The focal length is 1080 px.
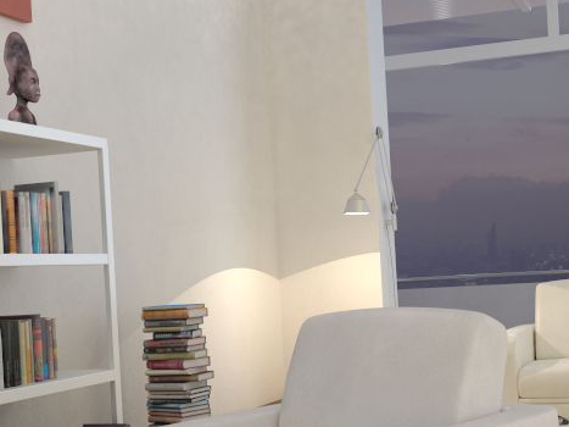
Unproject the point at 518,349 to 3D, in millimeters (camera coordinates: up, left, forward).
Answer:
(-774, -1333, 6065)

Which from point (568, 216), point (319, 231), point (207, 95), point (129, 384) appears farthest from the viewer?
point (568, 216)

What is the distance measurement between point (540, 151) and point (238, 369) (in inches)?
360

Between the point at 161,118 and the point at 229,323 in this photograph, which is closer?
the point at 161,118

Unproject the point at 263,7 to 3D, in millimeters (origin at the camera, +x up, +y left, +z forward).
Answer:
(1359, 133, 7275)

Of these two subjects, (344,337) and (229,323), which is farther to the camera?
(229,323)

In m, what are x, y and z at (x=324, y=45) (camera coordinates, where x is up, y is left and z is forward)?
(1.09, -0.27, 7.10)

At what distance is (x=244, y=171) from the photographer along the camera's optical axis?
22.3ft

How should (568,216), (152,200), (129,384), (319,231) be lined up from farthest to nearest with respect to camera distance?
(568,216), (319,231), (152,200), (129,384)

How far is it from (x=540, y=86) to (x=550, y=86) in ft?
0.52

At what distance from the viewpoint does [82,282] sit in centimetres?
501

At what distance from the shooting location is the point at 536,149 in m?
14.6

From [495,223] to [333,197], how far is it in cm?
770

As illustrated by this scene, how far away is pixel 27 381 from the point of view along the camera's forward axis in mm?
3926

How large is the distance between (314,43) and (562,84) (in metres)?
8.50

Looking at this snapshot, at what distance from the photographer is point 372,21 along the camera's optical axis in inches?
280

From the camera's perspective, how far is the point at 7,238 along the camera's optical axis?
3901mm

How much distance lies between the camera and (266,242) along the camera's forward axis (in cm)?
702

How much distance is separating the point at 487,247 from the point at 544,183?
4.06ft

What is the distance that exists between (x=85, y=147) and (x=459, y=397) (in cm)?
216

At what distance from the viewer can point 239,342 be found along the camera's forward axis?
6526mm

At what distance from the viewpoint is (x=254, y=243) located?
269 inches

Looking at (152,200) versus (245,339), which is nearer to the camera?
(152,200)
